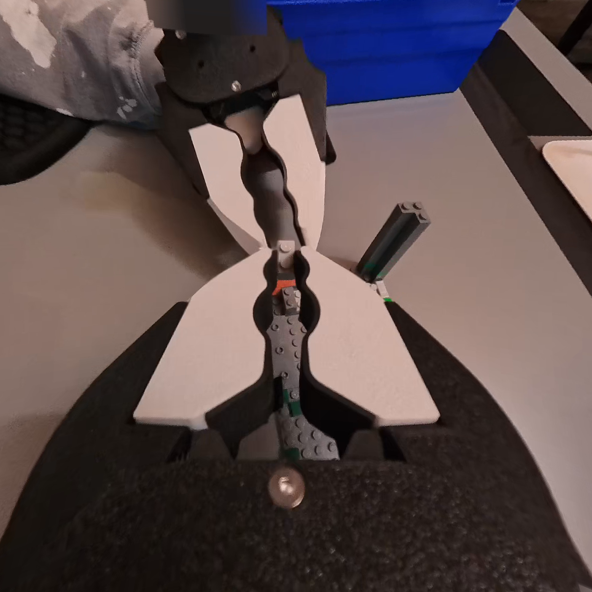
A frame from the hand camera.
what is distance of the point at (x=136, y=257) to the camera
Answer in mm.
230 mm

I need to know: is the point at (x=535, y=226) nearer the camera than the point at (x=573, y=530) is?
no

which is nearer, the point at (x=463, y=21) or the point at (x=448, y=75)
the point at (x=463, y=21)

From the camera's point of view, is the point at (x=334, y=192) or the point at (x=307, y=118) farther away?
the point at (x=334, y=192)

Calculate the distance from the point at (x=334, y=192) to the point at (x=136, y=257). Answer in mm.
179 mm

